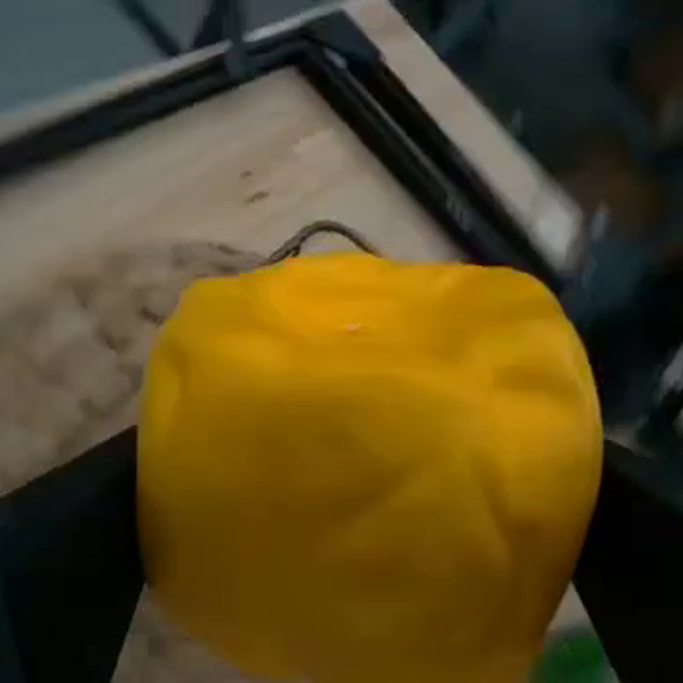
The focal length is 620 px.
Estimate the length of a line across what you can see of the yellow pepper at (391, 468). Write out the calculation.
Physical size ≈ 6.4 cm
Edges: (139, 468), (600, 468)
Size in pixels = 600 - 139 = 461 px
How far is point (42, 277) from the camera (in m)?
0.334
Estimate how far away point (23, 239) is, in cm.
34.0
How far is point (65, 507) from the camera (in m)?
0.072
